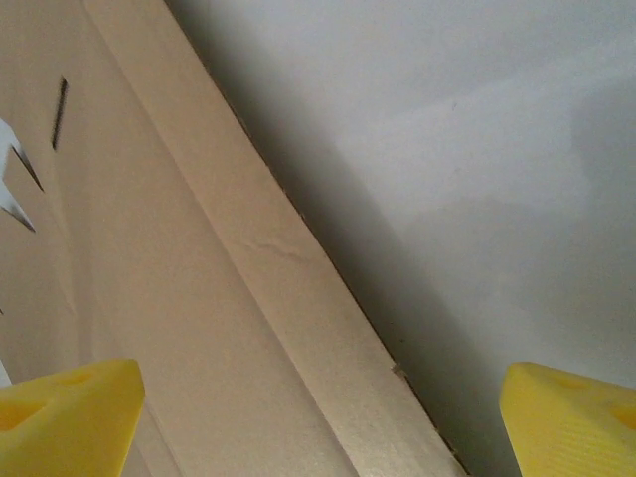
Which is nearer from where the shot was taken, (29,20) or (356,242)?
(356,242)

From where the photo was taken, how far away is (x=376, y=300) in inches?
5.30

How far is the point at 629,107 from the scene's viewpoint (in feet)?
0.280

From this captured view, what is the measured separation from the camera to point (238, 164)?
0.528 ft

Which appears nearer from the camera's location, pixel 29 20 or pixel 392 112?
pixel 392 112

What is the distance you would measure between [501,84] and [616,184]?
0.118 feet

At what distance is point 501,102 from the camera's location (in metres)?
0.100

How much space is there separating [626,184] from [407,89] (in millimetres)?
59

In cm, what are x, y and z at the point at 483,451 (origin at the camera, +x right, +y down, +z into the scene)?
(5.3, 6.7, 12.2)

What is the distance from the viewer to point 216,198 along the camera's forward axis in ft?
0.569

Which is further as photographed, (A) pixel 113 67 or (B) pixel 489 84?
(A) pixel 113 67

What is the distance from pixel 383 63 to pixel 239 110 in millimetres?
64

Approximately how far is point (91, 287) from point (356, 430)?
219 millimetres

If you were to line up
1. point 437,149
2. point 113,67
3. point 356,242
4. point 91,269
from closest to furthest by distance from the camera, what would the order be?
point 437,149 → point 356,242 → point 113,67 → point 91,269

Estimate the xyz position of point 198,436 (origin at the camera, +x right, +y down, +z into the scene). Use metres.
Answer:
(-0.069, 0.116, 0.227)

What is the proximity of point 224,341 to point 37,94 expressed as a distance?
21.9 cm

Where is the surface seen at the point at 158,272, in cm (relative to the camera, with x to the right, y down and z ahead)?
(-8.8, 1.9, 21.7)

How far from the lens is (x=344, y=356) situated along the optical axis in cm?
14.3

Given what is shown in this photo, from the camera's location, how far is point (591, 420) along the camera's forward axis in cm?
6.4

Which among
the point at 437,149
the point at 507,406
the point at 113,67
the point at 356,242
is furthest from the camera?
the point at 113,67

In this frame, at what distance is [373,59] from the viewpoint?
0.118 m

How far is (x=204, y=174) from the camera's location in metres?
0.175
